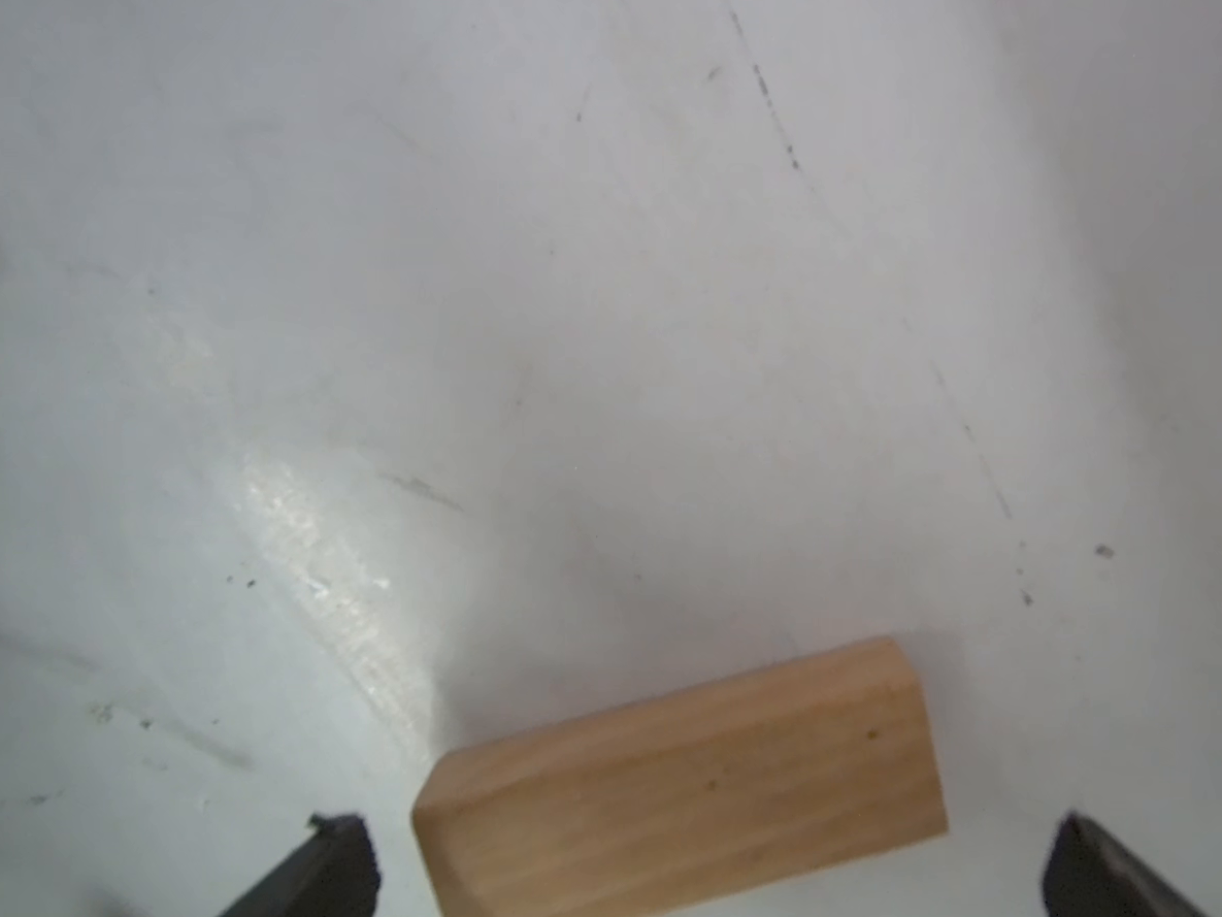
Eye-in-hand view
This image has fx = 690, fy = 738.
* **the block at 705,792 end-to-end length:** 7cm
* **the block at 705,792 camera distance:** 10cm
